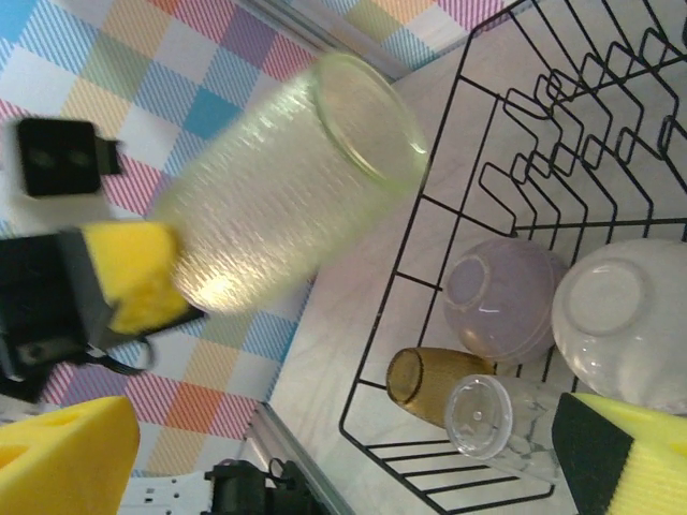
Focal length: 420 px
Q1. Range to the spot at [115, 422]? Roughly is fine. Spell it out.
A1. Nine centimetres.

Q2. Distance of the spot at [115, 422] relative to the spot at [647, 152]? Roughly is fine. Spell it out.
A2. Forty-three centimetres.

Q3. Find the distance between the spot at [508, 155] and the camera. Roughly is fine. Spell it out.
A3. Fifty-one centimetres.

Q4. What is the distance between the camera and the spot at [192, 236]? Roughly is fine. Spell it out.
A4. Eighteen centimetres.

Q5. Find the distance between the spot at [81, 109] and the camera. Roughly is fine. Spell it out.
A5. Sixty-nine centimetres.

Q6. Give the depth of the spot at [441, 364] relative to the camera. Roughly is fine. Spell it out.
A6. Thirty-six centimetres.

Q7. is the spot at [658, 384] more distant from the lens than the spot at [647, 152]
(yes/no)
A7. No.

